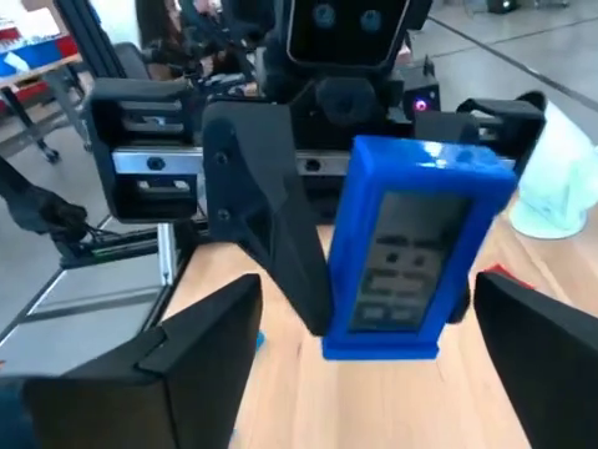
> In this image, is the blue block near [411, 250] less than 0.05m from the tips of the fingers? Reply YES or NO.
YES
